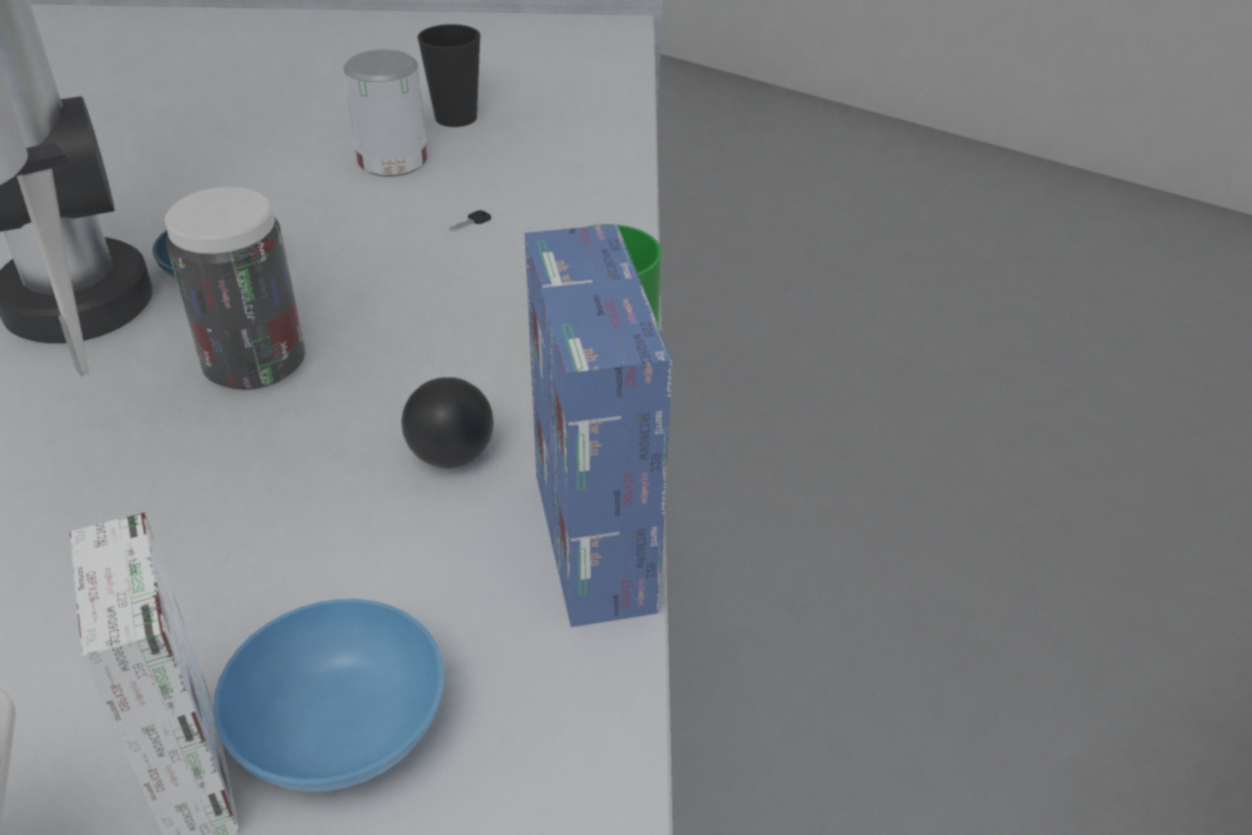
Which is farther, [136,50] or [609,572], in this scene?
[136,50]

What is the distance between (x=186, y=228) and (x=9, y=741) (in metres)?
0.432

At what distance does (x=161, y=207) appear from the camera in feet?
3.749

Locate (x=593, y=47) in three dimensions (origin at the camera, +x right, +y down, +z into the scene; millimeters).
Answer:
(-42, -474, 1470)

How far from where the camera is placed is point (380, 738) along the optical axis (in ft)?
2.193

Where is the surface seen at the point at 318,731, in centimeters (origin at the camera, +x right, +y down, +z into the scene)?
(-18.0, 18.4, 67.2)

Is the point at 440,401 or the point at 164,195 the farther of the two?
the point at 164,195

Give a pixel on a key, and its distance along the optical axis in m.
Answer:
[472, 219], 1.128 m

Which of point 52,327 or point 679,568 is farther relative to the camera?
point 679,568

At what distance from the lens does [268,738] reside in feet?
2.176

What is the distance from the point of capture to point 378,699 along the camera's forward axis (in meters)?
0.690

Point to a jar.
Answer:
(236, 286)

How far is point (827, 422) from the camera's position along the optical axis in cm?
213.4

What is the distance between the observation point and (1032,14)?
2.790 meters

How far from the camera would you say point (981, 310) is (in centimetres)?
242.5

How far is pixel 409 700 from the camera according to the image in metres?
0.684

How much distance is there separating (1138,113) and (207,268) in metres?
2.552

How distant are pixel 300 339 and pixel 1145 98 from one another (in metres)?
2.459

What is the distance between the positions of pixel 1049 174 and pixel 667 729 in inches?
101.37
